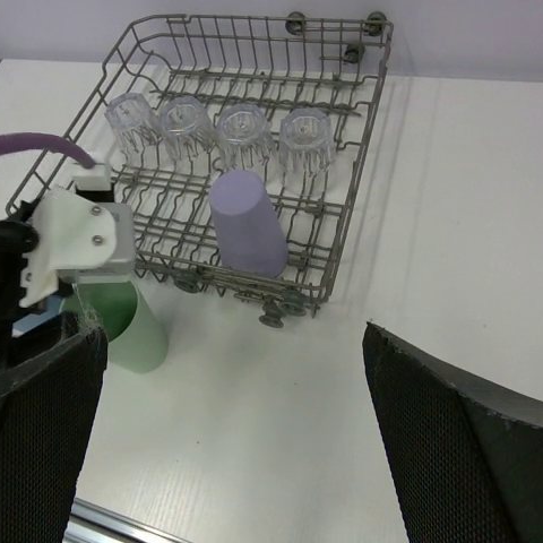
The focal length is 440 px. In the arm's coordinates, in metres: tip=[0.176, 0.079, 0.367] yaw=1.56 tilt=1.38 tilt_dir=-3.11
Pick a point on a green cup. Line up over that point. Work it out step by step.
Green cup: pixel (135, 334)
Going straight down, the gripper lands at: (301, 460)
Error right in the picture ≈ -0.148 m
Error up in the picture ≈ 0.108 m
Picture right, in the arm's axes = (cos(yaw), sin(yaw)) = (cos(1.56), sin(1.56)) = (0.011, 1.000)
Picture up, in the arm's axes = (-sin(yaw), cos(yaw)) = (-1.000, 0.011)
Move = error right × picture right + error up × picture up = -0.148 × (0.011, 1.000) + 0.108 × (-1.000, 0.011) = (-0.110, -0.147) m
Goal = tip + move = (0.176, 0.079) + (-0.110, -0.147) = (0.066, -0.068) m
Distance to move = √((-0.110)² + (-0.147)²) = 0.184 m
Already lined up (within 0.02 m)? 0.184 ≥ 0.02, so no
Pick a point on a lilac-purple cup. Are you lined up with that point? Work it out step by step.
Lilac-purple cup: pixel (251, 238)
Going straight down, the gripper lands at: (301, 460)
Error right in the picture ≈ -0.031 m
Error up in the picture ≈ 0.215 m
Picture right, in the arm's axes = (cos(yaw), sin(yaw)) = (cos(1.56), sin(1.56)) = (0.011, 1.000)
Picture up, in the arm's axes = (-sin(yaw), cos(yaw)) = (-1.000, 0.011)
Move = error right × picture right + error up × picture up = -0.031 × (0.011, 1.000) + 0.215 × (-1.000, 0.011) = (-0.215, -0.029) m
Goal = tip + move = (0.176, 0.079) + (-0.215, -0.029) = (-0.039, 0.050) m
Distance to move = √((-0.215)² + (-0.029)²) = 0.217 m
Lined up (within 0.02 m)? 0.217 ≥ 0.02, so no
